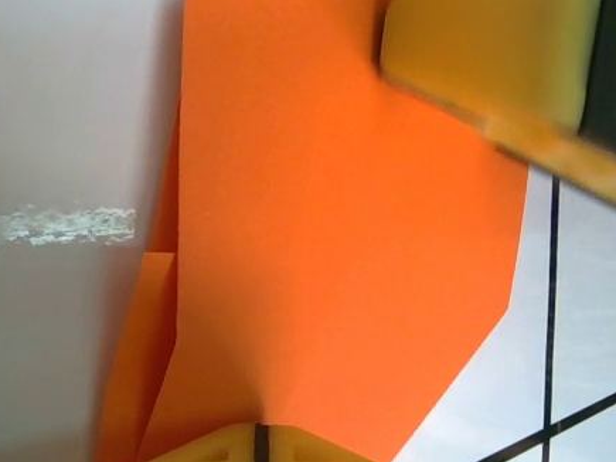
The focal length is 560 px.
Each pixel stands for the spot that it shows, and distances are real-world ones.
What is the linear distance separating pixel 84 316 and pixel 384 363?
6.0 centimetres

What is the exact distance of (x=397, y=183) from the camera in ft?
0.358

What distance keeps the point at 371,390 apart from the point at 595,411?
107mm

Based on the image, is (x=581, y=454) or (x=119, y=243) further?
(x=581, y=454)

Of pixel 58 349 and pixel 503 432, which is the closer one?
pixel 58 349

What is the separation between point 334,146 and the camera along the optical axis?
9.8 centimetres

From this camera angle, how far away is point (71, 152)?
0.073 metres

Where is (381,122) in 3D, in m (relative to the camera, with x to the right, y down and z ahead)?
(0.013, -0.020, 0.105)

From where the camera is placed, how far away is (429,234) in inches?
4.62

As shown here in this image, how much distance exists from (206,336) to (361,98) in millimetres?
50

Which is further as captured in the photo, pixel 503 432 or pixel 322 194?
pixel 503 432

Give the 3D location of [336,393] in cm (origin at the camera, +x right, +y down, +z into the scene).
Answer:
(0.5, 3.0, 10.2)

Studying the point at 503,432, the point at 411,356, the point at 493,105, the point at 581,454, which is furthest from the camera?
the point at 581,454

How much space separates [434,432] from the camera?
0.128 meters

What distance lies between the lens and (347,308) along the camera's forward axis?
0.334 feet

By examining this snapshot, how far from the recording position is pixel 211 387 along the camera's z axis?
0.084 meters

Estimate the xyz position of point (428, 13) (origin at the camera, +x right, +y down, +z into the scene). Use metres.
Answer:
(0.020, -0.036, 0.097)

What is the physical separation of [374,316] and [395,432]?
28mm

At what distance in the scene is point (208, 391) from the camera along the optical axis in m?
0.084

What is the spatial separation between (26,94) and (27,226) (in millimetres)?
17

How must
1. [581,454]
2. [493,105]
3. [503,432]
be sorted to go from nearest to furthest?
1. [493,105]
2. [503,432]
3. [581,454]

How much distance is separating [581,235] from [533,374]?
0.042 meters

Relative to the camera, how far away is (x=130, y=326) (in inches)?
3.10
